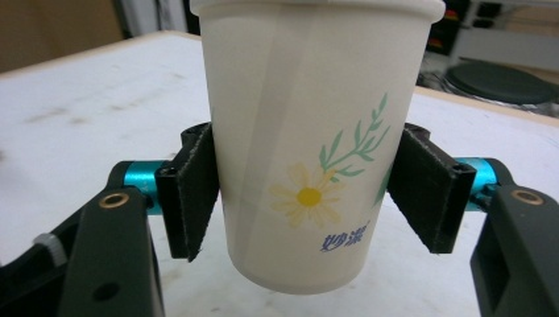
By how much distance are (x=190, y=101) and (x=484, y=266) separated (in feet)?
1.022

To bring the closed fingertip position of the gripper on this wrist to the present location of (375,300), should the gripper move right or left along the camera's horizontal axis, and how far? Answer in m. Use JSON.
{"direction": "right", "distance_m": 0.042}

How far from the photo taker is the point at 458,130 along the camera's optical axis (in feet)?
0.924

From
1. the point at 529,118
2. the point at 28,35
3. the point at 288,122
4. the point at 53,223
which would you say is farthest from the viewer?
the point at 28,35

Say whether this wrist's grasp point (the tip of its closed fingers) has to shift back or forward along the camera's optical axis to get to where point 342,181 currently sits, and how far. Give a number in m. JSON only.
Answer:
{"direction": "back", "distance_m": 0.039}

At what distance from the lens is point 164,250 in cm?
17.2

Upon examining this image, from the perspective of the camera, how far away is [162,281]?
0.512 ft

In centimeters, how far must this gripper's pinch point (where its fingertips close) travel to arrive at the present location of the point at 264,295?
7.9

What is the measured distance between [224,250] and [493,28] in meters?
1.797

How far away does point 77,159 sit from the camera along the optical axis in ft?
0.788

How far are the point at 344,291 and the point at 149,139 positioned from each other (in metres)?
0.210

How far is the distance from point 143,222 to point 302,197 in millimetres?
38

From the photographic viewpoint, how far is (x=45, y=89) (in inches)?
13.70

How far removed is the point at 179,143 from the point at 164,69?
0.635 ft

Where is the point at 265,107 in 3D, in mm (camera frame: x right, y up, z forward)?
(-3, 12, 67)

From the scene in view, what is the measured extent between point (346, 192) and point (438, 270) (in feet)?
0.418

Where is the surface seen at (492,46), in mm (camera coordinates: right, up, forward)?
(1090, 568, 1454)

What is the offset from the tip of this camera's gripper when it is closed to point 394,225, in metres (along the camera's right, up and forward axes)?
(0.067, -0.038, 0.076)

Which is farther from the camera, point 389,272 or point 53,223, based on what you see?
point 53,223

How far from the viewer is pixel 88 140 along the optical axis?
0.262m

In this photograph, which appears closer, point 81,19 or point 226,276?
point 226,276

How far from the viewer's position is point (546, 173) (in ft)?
0.757

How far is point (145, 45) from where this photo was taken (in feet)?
1.593

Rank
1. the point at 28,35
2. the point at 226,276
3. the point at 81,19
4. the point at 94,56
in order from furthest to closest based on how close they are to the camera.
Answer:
the point at 81,19
the point at 28,35
the point at 94,56
the point at 226,276

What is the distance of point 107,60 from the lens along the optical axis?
0.430 m

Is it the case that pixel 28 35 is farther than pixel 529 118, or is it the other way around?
pixel 28 35

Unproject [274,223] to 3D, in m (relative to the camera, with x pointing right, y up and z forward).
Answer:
(-0.001, -0.018, 0.080)
